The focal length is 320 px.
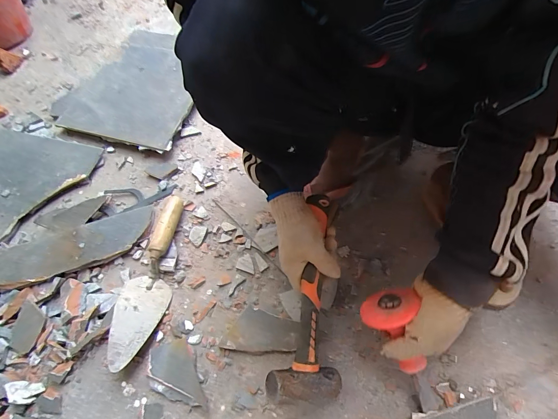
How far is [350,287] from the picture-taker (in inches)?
21.13

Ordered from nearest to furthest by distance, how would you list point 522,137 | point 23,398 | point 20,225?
point 522,137 < point 23,398 < point 20,225

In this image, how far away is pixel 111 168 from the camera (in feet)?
2.236

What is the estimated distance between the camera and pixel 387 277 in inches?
21.39

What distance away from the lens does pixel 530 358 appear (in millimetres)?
457

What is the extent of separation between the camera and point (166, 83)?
0.766 metres

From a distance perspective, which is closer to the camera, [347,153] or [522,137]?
[522,137]

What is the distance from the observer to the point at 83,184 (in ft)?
2.157

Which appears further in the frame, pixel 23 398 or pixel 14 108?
pixel 14 108

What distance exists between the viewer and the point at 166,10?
0.964 m

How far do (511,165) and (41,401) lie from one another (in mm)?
693

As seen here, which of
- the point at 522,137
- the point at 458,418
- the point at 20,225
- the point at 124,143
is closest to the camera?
the point at 522,137

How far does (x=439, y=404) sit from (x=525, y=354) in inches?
5.66

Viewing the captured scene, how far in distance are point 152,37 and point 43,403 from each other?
2.822ft

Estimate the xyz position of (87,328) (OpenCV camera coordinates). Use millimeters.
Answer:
(-305, 190, 518)

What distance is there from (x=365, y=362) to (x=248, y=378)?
17.7 centimetres

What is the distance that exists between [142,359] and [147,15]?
0.910m

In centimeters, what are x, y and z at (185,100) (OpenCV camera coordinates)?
(-20.7, -24.2, 72.1)

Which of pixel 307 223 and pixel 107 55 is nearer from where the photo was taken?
pixel 307 223

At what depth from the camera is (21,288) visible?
0.544 meters

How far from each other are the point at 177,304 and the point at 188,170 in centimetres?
27.0

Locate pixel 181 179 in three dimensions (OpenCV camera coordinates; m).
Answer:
(-0.200, -0.062, 0.662)

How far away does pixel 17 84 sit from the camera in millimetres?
803
